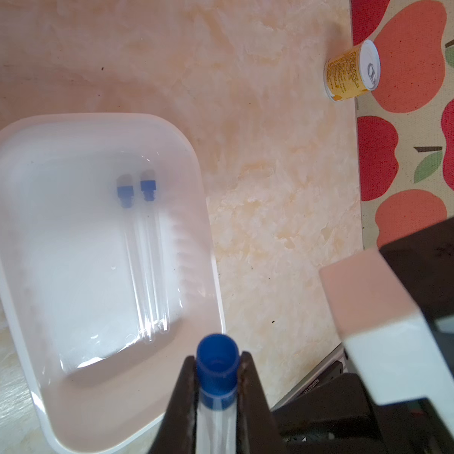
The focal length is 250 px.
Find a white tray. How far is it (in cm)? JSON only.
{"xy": [51, 164], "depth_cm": 22.4}
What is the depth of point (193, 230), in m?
0.262
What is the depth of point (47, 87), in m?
0.224
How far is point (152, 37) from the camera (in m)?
0.276
